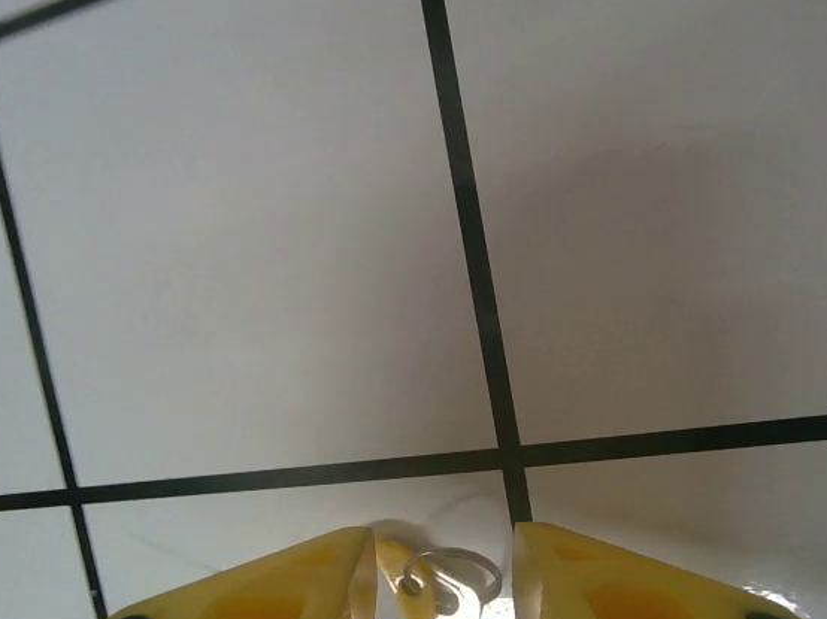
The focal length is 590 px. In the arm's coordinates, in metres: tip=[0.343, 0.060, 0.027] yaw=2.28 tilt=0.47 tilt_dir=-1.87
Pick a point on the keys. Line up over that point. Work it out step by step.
Keys: at (459, 607)
Going straight down, the gripper lands at: (466, 517)
Gap right in the picture ≈ -0.002 m
Gap up in the picture ≈ -0.017 m
Picture right, in the arm's axes = (cos(yaw), sin(yaw)) = (cos(2.28), sin(2.28)) = (-0.651, 0.759)
Picture up, in the arm's axes = (-sin(yaw), cos(yaw)) = (-0.759, -0.651)
Move = gap right × picture right + gap up × picture up = -0.002 × (-0.651, 0.759) + (-0.017) × (-0.759, -0.651) = (0.014, 0.010) m
Goal = tip + move = (0.343, 0.060) + (0.014, 0.010) = (0.357, 0.070) m
Length of the move = √(0.014² + 0.010²) = 0.017 m
Lined up before moving (within 0.02 m)? 0.017 < 0.02, so yes
